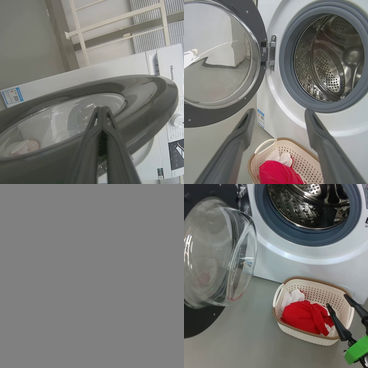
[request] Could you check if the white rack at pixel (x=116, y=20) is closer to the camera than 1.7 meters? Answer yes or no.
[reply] yes
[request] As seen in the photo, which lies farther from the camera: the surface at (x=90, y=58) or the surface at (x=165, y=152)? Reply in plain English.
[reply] Depth comparison of the surface at (x=90, y=58) and the surface at (x=165, y=152): the farther is the surface at (x=90, y=58).
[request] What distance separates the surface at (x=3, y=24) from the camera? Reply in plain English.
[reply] From where the picture was taken, the surface at (x=3, y=24) is about 0.767 meters away.
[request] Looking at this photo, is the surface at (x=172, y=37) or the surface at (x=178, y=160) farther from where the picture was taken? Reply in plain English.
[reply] Of the pair the surface at (x=172, y=37) and the surface at (x=178, y=160), the one farther out is the surface at (x=172, y=37).
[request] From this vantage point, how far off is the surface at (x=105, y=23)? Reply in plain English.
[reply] The surface at (x=105, y=23) has a depth from the camera of 1.147 meters.
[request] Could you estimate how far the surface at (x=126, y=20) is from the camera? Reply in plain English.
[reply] From the lens, the surface at (x=126, y=20) is about 1.173 meters away.
